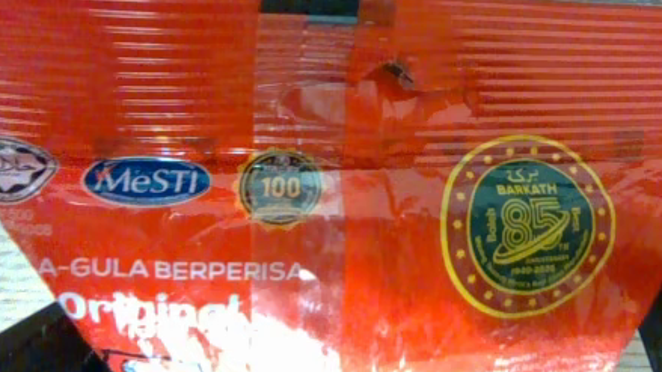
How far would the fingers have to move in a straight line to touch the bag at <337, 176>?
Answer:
About 39 millimeters from the bag at <337, 176>.
